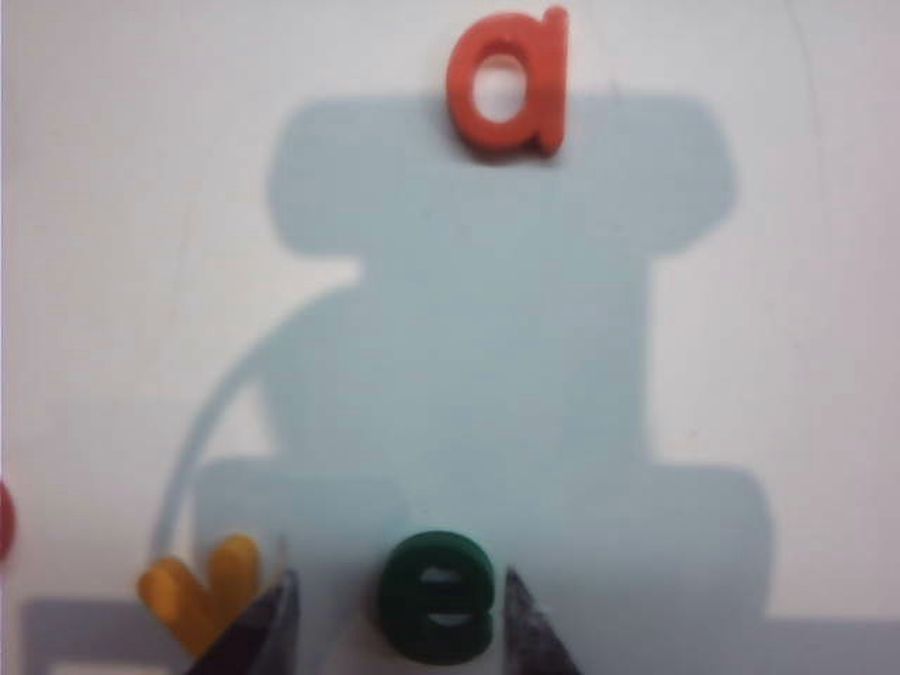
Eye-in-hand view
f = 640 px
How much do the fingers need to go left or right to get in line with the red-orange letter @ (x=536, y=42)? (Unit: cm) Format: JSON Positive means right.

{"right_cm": 2.1}

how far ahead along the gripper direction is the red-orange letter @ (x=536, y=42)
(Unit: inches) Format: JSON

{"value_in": 2.2}

